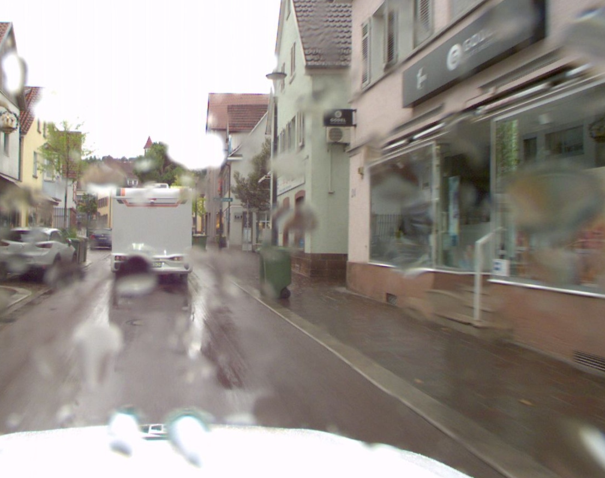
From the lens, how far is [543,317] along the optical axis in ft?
23.1

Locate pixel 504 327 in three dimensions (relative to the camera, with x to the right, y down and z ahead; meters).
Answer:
(2.36, 1.09, 7.69)

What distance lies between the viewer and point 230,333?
766 centimetres

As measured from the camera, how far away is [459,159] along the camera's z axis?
1345cm

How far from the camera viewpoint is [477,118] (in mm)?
8343

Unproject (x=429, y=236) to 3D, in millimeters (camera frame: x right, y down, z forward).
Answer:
(2254, -64, 11454)

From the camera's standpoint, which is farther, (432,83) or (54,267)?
(54,267)

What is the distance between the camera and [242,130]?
40704 mm

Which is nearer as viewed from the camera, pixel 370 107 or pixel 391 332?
pixel 391 332

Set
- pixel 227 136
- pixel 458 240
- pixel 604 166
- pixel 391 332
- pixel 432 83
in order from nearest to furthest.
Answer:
1. pixel 604 166
2. pixel 391 332
3. pixel 432 83
4. pixel 458 240
5. pixel 227 136

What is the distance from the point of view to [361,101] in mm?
13090

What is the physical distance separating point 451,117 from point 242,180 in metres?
24.0

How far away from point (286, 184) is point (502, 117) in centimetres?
1391

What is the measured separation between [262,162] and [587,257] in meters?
26.1

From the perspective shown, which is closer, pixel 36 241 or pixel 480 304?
pixel 480 304

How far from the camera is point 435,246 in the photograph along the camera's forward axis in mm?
9567

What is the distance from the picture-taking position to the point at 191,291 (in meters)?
13.9

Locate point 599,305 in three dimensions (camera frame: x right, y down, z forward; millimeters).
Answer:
(2766, 644, 6298)

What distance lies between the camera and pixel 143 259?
44.5ft

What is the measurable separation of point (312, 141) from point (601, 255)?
10.9 metres

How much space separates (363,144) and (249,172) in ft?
81.4

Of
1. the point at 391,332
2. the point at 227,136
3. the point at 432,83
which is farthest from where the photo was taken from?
the point at 227,136

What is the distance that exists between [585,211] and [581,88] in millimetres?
1490
